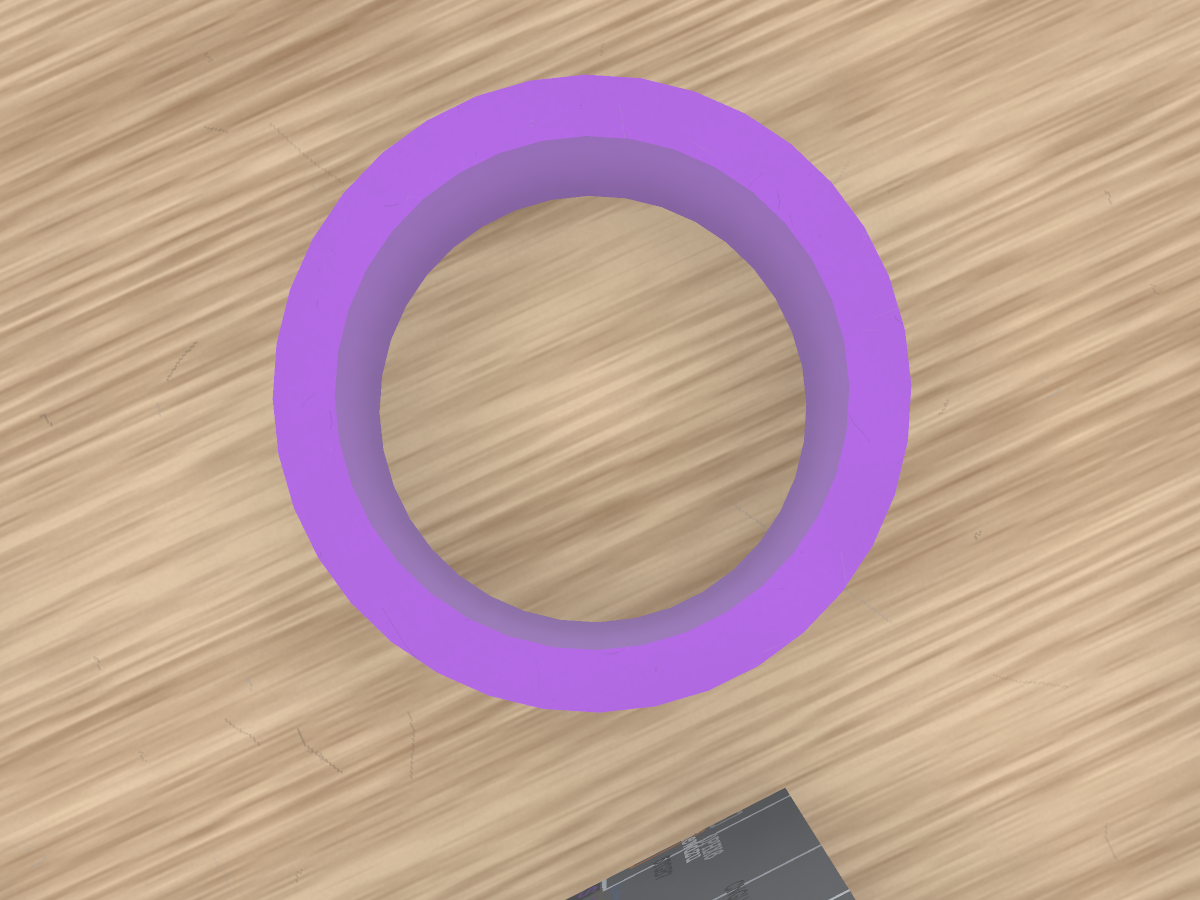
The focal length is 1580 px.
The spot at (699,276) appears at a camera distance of 11.1 inches.
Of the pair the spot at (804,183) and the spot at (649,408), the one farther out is the spot at (649,408).
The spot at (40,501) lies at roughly 11.0 inches from the camera.
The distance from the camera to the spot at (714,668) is 9.1 inches.
